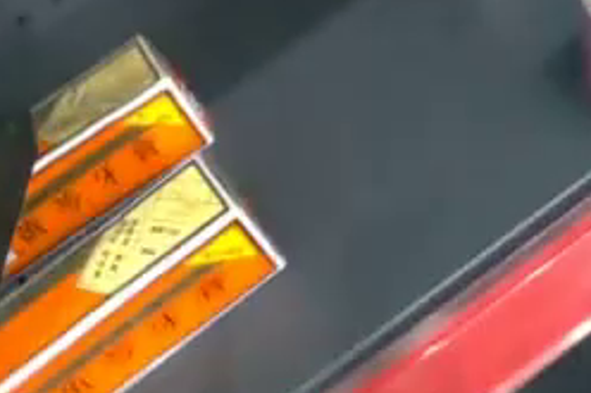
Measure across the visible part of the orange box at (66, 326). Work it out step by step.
Actual size ~ 5.5 cm
Endpoints: (29, 279), (117, 392)
Size in pixels = sqrt((117 - 29)**2 + (392 - 279)**2) = 143 px
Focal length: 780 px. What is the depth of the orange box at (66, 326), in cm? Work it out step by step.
Distance from the camera = focal length * actual size / size in pixels = 780 * 5.5 / 143 = 30.0 cm
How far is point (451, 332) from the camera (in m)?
0.275
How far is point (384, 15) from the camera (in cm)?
37.4
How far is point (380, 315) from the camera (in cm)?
28.2
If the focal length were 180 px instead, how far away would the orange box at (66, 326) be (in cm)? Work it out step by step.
Distance from the camera = focal length * actual size / size in pixels = 180 * 5.5 / 143 = 6.9 cm
